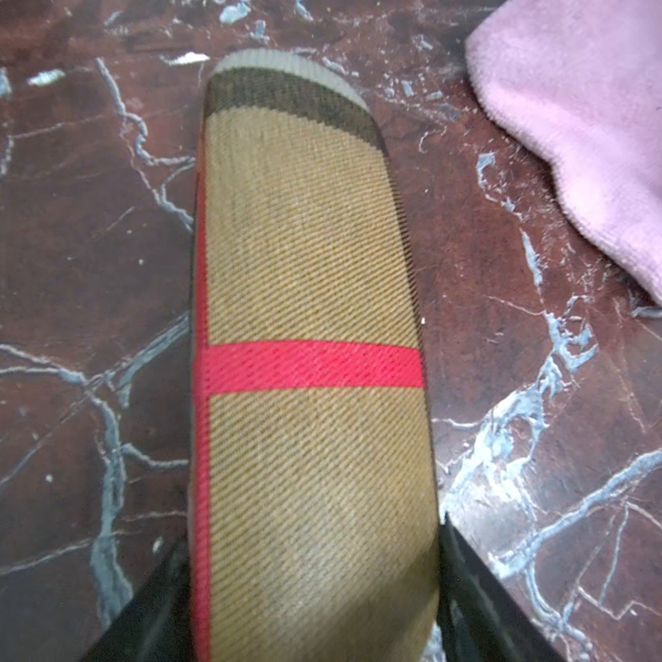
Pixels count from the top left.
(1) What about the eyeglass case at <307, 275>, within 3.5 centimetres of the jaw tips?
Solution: No
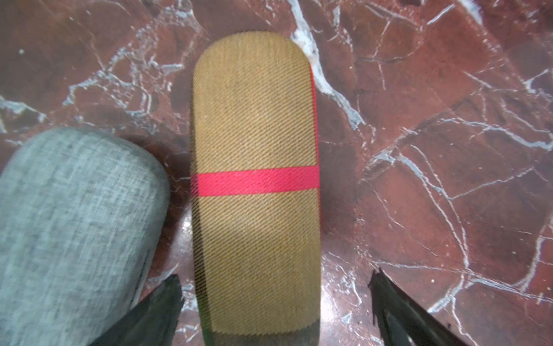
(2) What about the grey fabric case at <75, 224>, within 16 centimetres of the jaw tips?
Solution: Yes
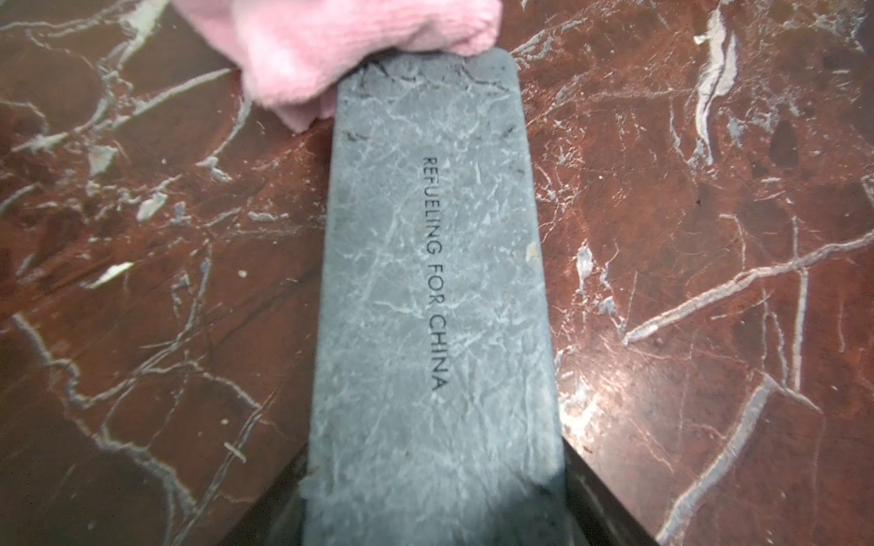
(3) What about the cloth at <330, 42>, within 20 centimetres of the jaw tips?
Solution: Yes
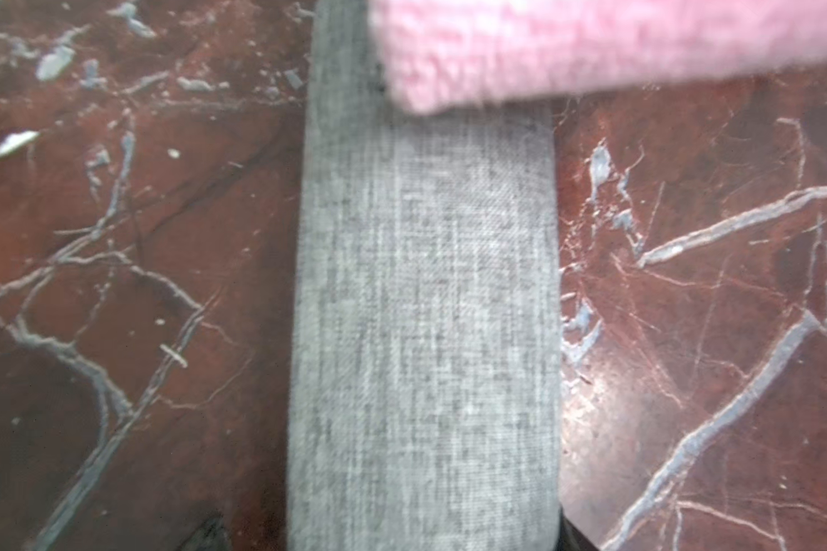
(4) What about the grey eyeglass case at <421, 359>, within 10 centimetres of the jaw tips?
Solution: Yes
